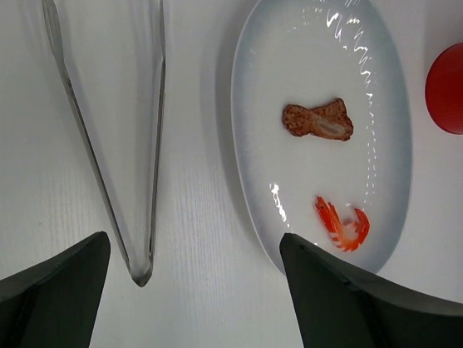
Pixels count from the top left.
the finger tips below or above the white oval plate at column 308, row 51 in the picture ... below
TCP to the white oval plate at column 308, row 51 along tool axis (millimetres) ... 252
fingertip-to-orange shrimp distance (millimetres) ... 269
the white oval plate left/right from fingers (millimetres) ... right 111
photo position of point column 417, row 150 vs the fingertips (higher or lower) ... higher
